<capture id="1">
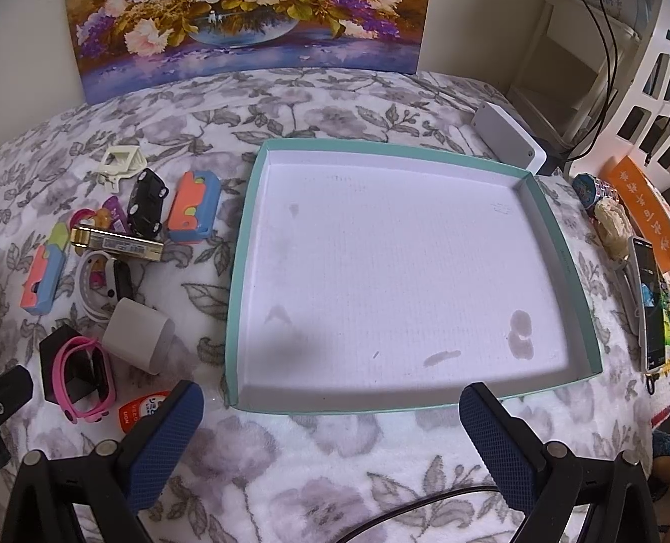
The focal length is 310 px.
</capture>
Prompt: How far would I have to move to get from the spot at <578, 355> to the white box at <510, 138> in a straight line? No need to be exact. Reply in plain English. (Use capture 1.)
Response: The spot at <578, 355> and the white box at <510, 138> sit about 26 centimetres from each other.

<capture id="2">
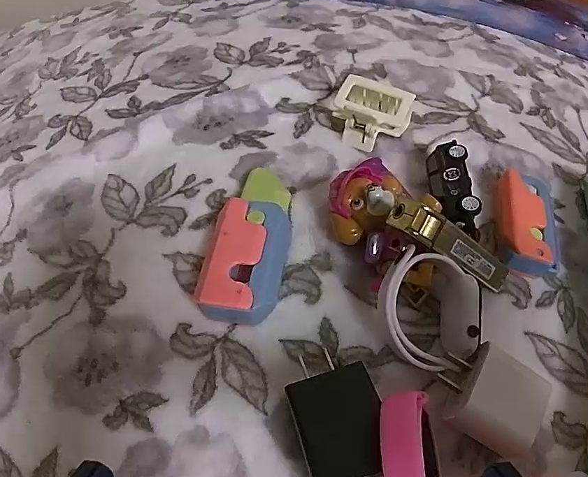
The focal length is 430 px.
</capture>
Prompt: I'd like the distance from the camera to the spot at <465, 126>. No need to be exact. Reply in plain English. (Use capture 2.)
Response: The distance from the camera to the spot at <465, 126> comes out to 31 centimetres.

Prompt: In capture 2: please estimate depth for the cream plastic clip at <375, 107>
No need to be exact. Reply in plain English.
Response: Along the camera's viewing axis, the cream plastic clip at <375, 107> is 29 centimetres out.

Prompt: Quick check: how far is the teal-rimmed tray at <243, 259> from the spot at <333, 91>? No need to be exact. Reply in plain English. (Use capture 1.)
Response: The distance of the teal-rimmed tray at <243, 259> from the spot at <333, 91> is about 29 centimetres.

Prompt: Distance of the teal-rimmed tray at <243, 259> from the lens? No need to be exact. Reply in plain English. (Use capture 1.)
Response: The distance between the lens and the teal-rimmed tray at <243, 259> is 20 centimetres.

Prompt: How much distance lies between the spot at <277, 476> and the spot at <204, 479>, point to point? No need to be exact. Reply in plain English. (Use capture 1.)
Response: Straight-line distance, the spot at <277, 476> to the spot at <204, 479>: 5 centimetres.

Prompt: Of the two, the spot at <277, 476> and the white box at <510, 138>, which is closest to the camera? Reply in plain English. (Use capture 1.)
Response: Checking the spot at <277, 476> against the white box at <510, 138>, the one with less depth is the spot at <277, 476>.

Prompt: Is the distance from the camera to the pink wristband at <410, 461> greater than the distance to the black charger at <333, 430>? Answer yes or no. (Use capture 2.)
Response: no

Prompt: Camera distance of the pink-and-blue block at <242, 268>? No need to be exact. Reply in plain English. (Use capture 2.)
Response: The pink-and-blue block at <242, 268> has a depth from the camera of 22 centimetres.

